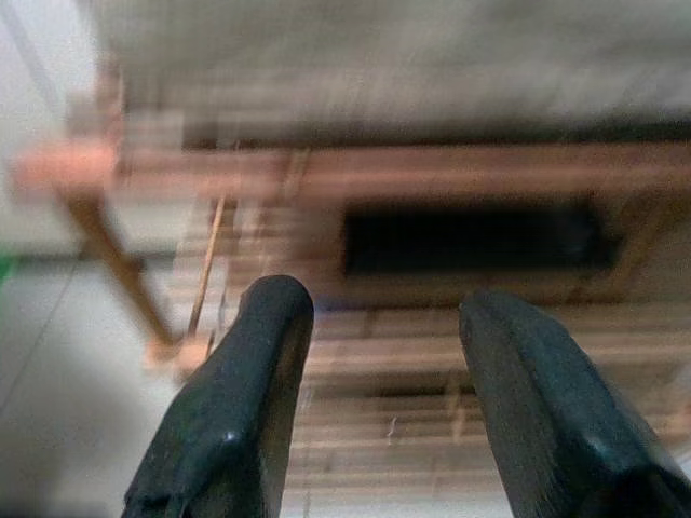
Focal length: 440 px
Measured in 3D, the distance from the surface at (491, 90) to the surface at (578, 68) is 4.2 cm.
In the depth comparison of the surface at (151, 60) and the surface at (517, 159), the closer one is the surface at (151, 60).
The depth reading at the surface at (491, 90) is 21.7 cm.
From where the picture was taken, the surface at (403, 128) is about 23.3 cm away.
